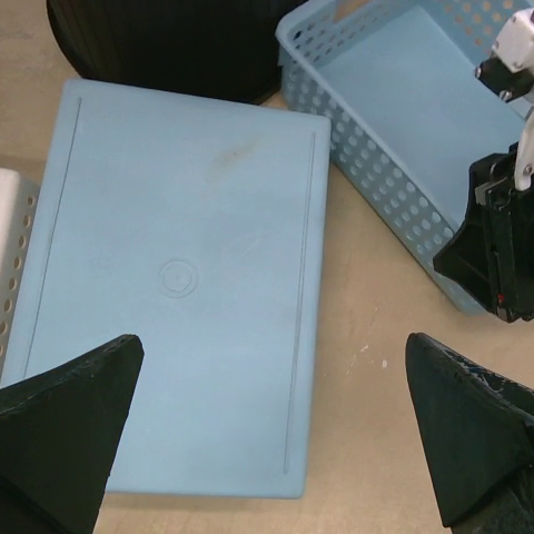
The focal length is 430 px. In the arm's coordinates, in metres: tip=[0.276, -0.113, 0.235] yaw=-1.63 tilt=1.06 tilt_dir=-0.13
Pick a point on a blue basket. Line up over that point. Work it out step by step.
Blue basket: at (385, 71)
Spot straight below the gripper: (253, 355)
Offset right in the image ≈ 0.127 m
Offset up in the image ≈ 0.281 m
Image right, in the arm's axes = (cos(yaw), sin(yaw)) = (cos(-1.63), sin(-1.63)) = (-0.059, -0.998)
Image up, in the arm's axes = (-sin(yaw), cos(yaw)) = (0.998, -0.059)
Move = offset right · image right + offset up · image up = 0.127 · (-0.059, -0.998) + 0.281 · (0.998, -0.059) = (0.273, -0.143) m
New position = tip + move = (0.276, -0.113) + (0.273, -0.143) = (0.549, -0.256) m
Distance to move = √(0.273² + (-0.143)²) = 0.308 m
Already lined up (within 0.02 m)? 0.308 ≥ 0.02, so no
